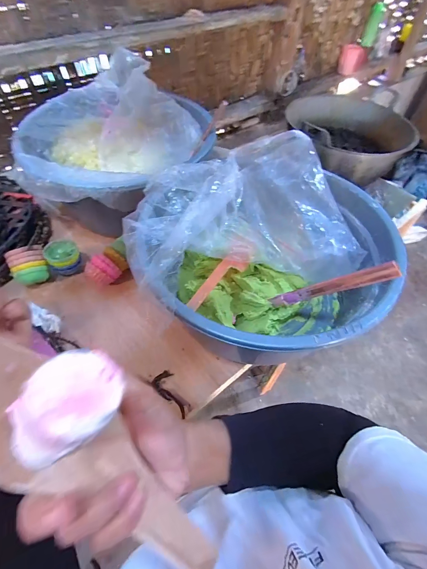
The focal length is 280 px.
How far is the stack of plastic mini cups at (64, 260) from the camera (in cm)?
58.4
